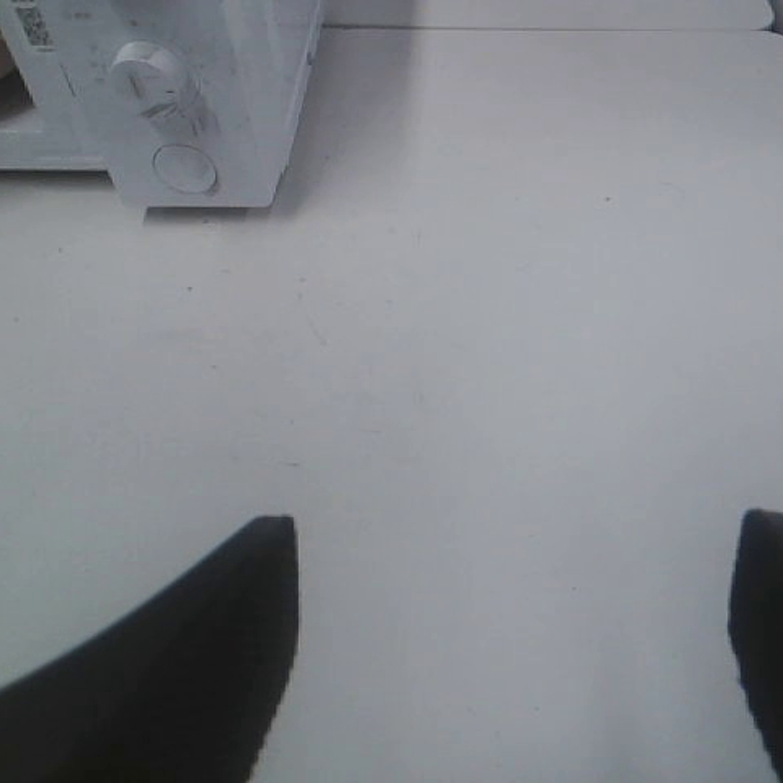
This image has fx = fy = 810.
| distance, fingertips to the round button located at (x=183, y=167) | 443mm |
